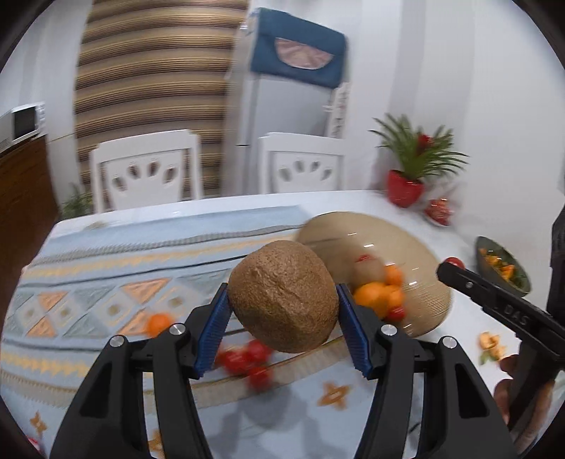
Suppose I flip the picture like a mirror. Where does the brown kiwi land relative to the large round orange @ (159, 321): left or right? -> Left.
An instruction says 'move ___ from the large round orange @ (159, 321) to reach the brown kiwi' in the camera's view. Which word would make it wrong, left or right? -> Left.
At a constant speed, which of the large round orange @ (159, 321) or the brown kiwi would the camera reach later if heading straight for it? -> The large round orange.
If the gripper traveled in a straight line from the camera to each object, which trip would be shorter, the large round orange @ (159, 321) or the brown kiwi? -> The brown kiwi.
